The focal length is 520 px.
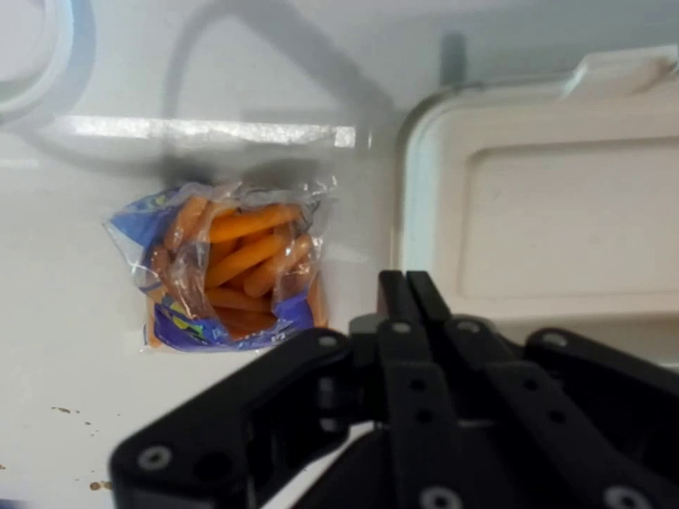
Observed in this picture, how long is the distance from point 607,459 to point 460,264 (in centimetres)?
16.8

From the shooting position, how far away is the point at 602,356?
4.64 inches

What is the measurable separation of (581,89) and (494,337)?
0.099m

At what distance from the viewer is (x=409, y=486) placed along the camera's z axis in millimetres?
72

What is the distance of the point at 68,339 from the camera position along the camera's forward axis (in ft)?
0.887

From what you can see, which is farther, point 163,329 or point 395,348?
point 163,329

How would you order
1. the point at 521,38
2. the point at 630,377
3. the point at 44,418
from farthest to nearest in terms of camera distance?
the point at 44,418 → the point at 521,38 → the point at 630,377

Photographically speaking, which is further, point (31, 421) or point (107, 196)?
point (31, 421)

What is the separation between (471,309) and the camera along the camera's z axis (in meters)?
0.258

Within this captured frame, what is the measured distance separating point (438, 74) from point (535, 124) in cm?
4.4

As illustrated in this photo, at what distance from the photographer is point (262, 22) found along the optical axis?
0.185 metres

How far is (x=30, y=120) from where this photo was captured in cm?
20.2

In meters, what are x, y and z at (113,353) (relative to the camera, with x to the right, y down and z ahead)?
(-0.124, 0.055, 0.277)

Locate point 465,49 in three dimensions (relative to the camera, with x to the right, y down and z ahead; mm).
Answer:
(45, -75, 192)

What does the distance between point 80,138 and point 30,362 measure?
0.146m

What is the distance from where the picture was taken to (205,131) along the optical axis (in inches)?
8.15

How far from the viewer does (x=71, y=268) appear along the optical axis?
0.799 feet
